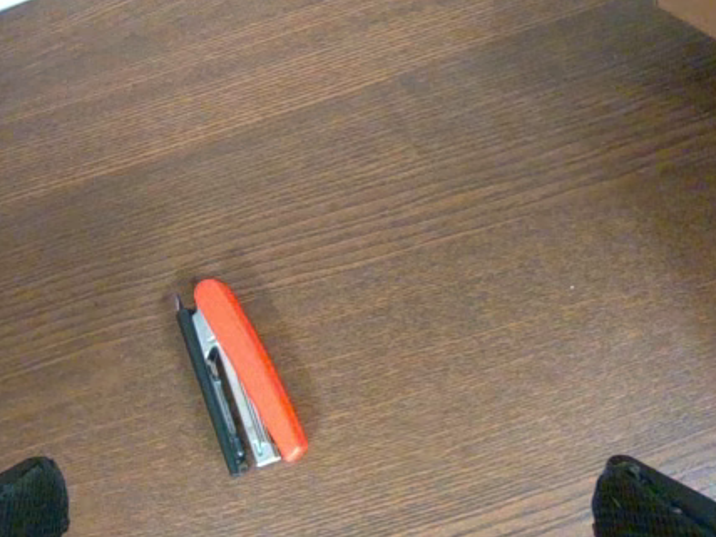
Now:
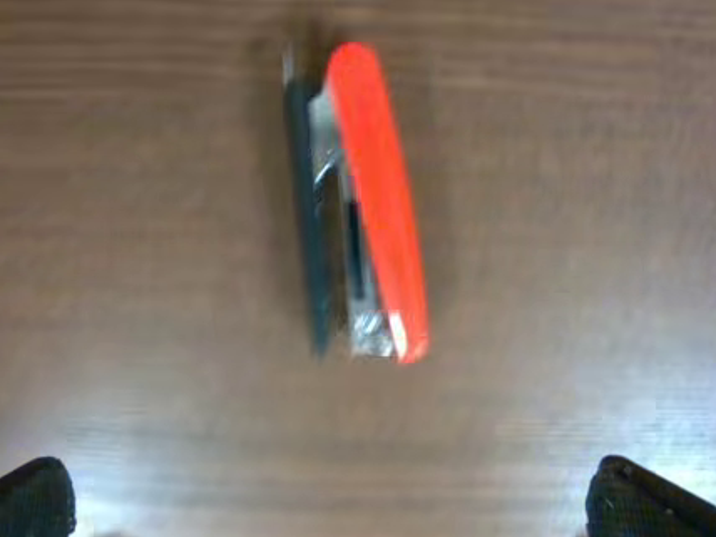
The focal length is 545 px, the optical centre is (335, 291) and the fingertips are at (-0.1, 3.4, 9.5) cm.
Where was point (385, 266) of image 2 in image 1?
[254, 397]
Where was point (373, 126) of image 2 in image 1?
[227, 317]
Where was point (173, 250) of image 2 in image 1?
[137, 433]
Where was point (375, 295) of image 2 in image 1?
[257, 420]
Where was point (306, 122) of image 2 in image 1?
[193, 328]
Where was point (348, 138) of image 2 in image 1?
[212, 327]
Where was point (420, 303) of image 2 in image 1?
[291, 418]
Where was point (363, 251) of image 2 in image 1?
[243, 393]
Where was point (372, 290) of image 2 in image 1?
[255, 417]
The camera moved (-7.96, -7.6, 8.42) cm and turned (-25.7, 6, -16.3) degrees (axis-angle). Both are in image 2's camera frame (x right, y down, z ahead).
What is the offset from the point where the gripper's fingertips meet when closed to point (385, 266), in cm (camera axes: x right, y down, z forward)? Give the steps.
Same point in image 1: (254, 397)
Lens distortion: small
Corrected for the turn = (254, 397) rotated by (25.7, -6, 16.3) degrees = (200, 113)
Shift in x = 200 - 385 = -185 px
Pixels from centre = 200 - 335 = -135 px
Depth = (focal length · move right - pixels from centre · move ahead) / shift = (545 · (-7.96) - (-135) · 8.42) / (-185) = (-4338.2 - (-1136.7)) / (-185) = -3201.5 / (-185) = 17.3 cm
Right of the camera = (x - centre x) · depth / focal length = (385 - 335) · 17.3 / 545 = 1.6 cm
Down from the camera = (y - centre y) · depth / focal length = (266 - 291) · 17.3 / 545 = -0.8 cm
From the fingertips = (right, down, depth) - fingertips = (1.6, -0.8, 17.3) - (-0.1, 3.4, 9.5) = (1.7, -4.2, 7.8) cm
Would closing now pinch that exact spot? no
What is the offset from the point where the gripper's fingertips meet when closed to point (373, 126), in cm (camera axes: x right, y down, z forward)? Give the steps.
Same point in image 1: (227, 317)
Lens distortion: small
Corrected for the turn = (227, 317) rotated by (25.7, -6, 16.3) degrees = (187, 14)
Shift in x = 187 - 373 = -186 px
Pixels from centre = 187 - 335 = -148 px
Depth = (focal length · move right - pixels from centre · move ahead) / shift = (545 · (-7.96) - (-148) · 8.42) / (-186) = (-4338.2 - (-1246.16)) / (-186) = -3092.04 / (-186) = 16.6 cm
Right of the camera = (x - centre x) · depth / focal length = (373 - 335) · 16.6 / 545 = 1.2 cm
Down from the camera = (y - centre y) · depth / focal length = (126 - 291) · 16.6 / 545 = -5.0 cm
From the fingertips = (right, down, depth) - fingertips = (1.2, -5.0, 16.6) - (-0.1, 3.4, 9.5) = (1.3, -8.4, 7.1) cm
Would closing now pinch that exact spot? no
